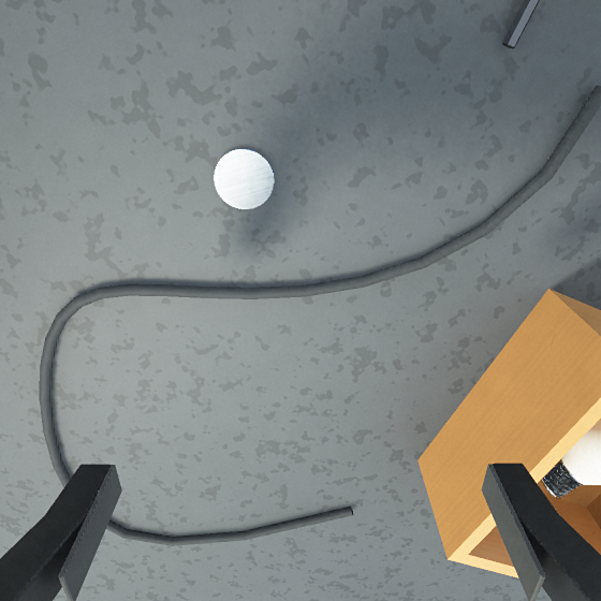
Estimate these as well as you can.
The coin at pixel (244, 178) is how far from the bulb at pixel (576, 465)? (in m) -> ~0.195 m
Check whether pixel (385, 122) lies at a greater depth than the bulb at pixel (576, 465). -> No
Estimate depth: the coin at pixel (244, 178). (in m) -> ~0.164 m
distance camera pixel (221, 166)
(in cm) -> ~16.2 cm
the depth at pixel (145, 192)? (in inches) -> ~6.6 in
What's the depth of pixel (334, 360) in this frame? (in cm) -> ~20.6 cm
